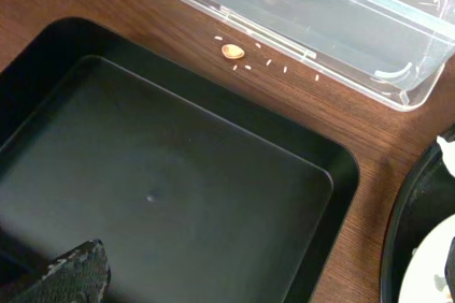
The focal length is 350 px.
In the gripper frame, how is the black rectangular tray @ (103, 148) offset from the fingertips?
0.14 metres left, 0.06 metres down, 0.18 metres forward
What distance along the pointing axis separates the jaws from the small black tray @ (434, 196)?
0.17 metres
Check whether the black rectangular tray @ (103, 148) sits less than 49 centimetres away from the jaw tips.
yes
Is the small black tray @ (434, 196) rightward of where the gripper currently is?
yes
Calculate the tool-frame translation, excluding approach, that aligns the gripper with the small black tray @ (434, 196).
0.13 metres right, 0.10 metres down
